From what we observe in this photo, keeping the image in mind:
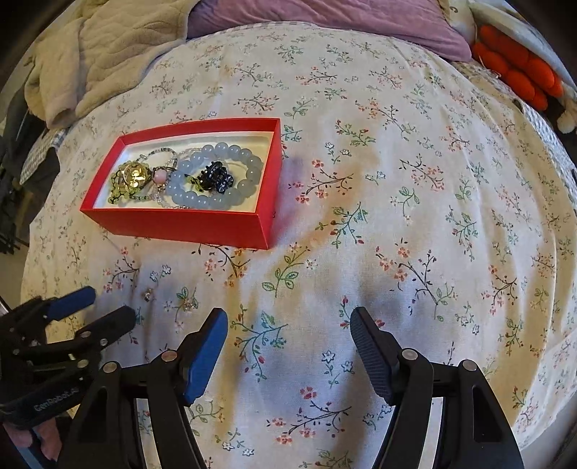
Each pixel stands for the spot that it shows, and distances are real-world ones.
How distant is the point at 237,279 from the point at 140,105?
39.0 centimetres

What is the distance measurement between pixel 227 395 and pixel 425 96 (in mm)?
441

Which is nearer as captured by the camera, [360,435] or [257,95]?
[360,435]

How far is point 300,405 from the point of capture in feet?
0.430

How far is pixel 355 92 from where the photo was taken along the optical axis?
0.234m

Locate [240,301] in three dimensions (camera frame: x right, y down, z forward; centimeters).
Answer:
(-3.7, 3.6, 16.3)

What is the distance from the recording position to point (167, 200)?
0.498ft

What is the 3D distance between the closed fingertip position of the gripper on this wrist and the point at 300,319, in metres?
0.029

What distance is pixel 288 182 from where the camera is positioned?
0.651 feet

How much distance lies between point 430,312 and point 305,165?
0.173m

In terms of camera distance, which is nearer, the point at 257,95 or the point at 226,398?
the point at 226,398

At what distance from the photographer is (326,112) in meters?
0.225

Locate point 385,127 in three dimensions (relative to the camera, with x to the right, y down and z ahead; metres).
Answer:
(0.112, -0.147, 0.212)

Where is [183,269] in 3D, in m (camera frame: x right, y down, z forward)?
(-0.090, 0.014, 0.174)

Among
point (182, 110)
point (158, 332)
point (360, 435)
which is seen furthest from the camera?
point (182, 110)

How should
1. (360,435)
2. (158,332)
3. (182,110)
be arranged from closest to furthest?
(360,435), (158,332), (182,110)

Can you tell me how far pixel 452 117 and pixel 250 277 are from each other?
357 mm

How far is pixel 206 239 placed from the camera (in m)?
0.170

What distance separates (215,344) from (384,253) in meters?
0.138

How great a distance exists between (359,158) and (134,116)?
363 mm

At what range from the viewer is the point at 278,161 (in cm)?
17.5

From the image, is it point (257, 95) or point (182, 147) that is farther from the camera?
point (257, 95)

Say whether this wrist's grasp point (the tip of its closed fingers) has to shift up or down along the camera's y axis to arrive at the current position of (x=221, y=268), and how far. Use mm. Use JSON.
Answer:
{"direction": "up", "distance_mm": 24}

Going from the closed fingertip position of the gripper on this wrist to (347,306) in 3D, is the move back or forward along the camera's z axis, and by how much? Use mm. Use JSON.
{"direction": "forward", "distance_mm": 29}

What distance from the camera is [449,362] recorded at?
5.09 inches

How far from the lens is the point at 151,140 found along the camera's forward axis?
0.560 feet

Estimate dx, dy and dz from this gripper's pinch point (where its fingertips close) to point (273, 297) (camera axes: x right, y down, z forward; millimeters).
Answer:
(-13, -4, 33)
